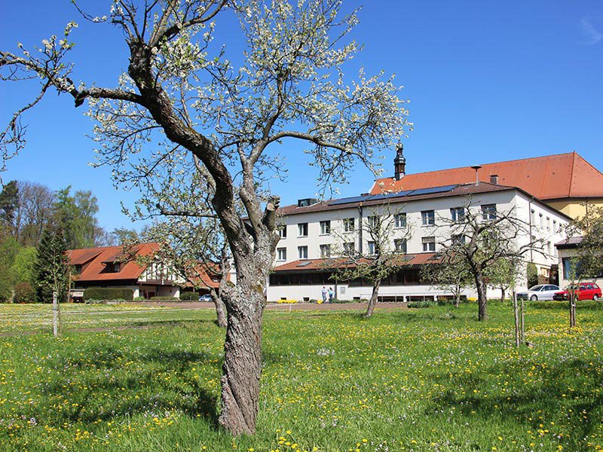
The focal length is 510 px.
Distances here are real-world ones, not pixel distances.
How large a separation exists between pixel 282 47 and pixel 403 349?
8.04 meters

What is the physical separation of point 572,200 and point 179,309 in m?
47.7

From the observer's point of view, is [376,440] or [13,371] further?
[13,371]

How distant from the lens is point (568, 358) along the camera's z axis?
9.99 m

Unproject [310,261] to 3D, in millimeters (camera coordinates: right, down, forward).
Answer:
(1057, 4274, 62562)

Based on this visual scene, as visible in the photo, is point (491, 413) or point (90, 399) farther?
point (90, 399)

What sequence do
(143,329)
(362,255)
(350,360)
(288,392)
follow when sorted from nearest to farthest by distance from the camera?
1. (288,392)
2. (350,360)
3. (143,329)
4. (362,255)

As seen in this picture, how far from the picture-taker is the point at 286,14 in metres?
9.00

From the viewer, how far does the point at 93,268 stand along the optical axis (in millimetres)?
75688

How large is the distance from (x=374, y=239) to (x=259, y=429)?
23058mm

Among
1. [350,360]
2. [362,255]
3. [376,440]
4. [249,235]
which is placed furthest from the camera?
[362,255]

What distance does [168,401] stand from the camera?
24.8 ft

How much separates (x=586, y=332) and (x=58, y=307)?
623 inches

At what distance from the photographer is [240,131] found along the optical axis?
988cm

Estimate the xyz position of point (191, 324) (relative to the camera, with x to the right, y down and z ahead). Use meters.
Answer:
(-4.87, 4.33, 22.61)

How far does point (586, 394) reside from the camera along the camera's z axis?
740 centimetres

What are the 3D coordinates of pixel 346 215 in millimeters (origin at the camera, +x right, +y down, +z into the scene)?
(5158, -1170, 59000)

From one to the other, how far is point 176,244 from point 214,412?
52.5 feet

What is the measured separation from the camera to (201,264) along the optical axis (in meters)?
21.9

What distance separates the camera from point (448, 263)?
85.6ft

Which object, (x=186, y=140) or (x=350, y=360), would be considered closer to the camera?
(x=186, y=140)

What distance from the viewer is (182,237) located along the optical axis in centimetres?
2128

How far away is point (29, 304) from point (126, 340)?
42411 millimetres
